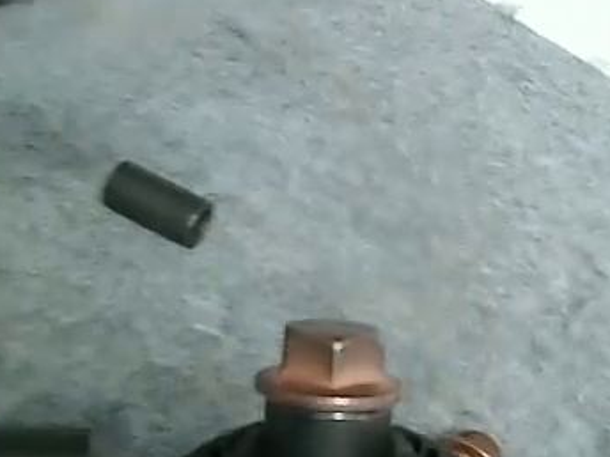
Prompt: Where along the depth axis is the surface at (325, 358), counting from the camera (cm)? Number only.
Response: 11

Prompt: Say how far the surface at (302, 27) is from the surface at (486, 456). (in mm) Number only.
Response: 255

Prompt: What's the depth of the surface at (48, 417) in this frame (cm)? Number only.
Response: 22

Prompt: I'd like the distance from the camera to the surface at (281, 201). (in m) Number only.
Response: 0.31

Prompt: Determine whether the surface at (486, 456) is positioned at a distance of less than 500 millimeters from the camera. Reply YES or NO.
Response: YES

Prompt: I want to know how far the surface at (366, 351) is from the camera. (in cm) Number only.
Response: 11

